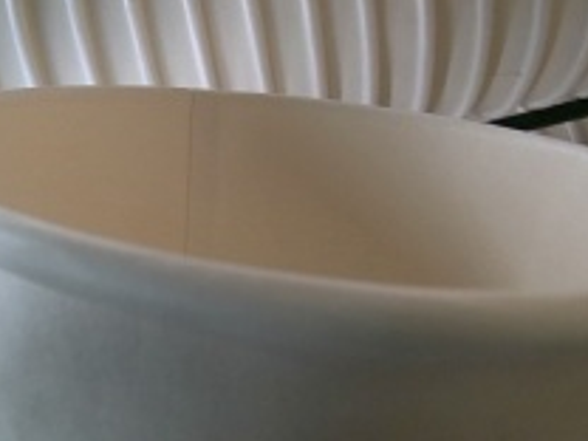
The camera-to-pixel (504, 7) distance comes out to 0.160 m.
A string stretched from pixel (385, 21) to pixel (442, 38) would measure 0.015 m.
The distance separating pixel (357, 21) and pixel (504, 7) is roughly 0.036 m.
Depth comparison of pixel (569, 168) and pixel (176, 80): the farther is pixel (176, 80).
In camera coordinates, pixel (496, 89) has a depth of 0.179 m.
